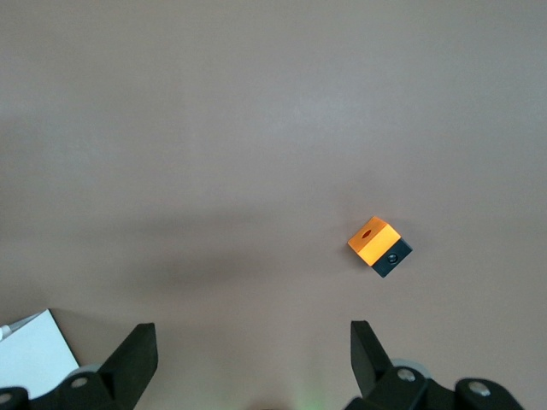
Q: can u tell if the orange block at pixel x=378, y=246 is left or right of gripper
A: Right
Q: How far ahead of your fingertips is the orange block at pixel x=378, y=246, counting only the way the gripper faces? Answer in cm.
A: Around 38.0 cm
